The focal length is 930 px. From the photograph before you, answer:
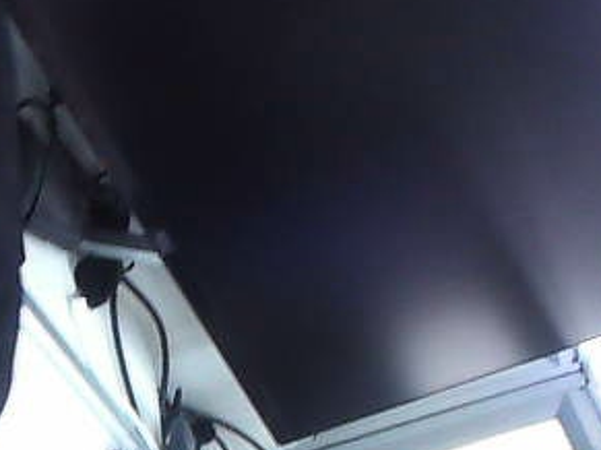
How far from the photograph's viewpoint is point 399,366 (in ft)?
2.43

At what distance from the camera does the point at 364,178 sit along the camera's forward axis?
0.60m

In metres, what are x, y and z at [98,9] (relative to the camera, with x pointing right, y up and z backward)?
(-0.106, 0.113, -0.488)

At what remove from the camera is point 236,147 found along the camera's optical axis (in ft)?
1.85

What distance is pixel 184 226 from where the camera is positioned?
0.60 metres

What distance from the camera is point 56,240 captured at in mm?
643

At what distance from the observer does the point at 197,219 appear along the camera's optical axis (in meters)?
0.60

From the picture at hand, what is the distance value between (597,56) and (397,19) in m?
0.12

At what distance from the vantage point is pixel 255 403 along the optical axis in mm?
754

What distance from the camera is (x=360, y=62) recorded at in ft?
1.75

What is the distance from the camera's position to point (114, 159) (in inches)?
22.03

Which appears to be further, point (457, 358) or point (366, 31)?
point (457, 358)

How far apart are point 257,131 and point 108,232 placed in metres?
0.18

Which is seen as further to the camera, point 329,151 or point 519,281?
point 519,281

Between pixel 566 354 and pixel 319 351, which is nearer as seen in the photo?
pixel 319 351

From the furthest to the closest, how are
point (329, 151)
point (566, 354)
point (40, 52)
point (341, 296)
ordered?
1. point (566, 354)
2. point (341, 296)
3. point (329, 151)
4. point (40, 52)

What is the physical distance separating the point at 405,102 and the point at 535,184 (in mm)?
119

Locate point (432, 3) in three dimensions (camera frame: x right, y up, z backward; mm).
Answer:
(70, 118, -513)

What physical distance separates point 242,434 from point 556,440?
316 mm

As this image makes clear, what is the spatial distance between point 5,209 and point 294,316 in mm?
439

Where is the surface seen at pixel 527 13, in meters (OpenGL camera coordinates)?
(0.122, 0.115, -0.527)

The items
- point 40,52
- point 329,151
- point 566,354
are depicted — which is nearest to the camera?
point 40,52
